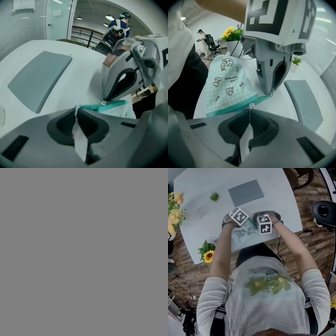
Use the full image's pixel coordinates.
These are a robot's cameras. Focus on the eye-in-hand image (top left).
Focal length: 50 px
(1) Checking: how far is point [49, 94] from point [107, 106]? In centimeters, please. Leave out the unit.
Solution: 15.4
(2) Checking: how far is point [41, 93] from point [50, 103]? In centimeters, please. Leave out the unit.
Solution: 3.1
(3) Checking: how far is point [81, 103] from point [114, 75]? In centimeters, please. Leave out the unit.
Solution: 9.1
